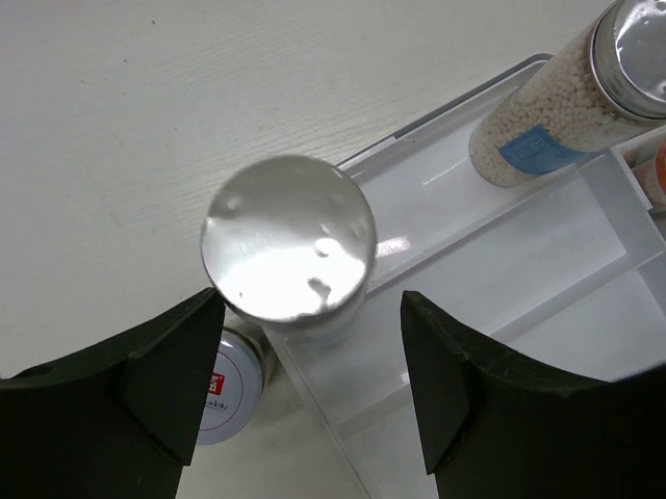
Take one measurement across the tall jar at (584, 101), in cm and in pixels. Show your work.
Physical size ≈ 5.6 cm
Opposite edges: (549, 60), (620, 142)
Size in the image = √((620 − 549)² + (142 − 60)²) = 108 px
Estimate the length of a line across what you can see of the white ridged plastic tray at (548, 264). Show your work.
Physical size ≈ 28.1 cm
Opposite edges: (297, 386), (634, 182)
Size in the image = √((634 − 297)² + (386 − 182)²) = 394 px
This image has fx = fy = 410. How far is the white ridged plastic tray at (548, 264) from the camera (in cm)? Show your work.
Distance = focal length × physical size / size in the image = 410 × 28.1 / 394 = 29.2 cm
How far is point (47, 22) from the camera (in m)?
0.323
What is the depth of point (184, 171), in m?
0.319
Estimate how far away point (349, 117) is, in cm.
32.3
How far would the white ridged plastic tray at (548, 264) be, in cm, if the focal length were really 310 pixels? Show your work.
Distance = focal length × physical size / size in the image = 310 × 28.1 / 394 = 22.1 cm
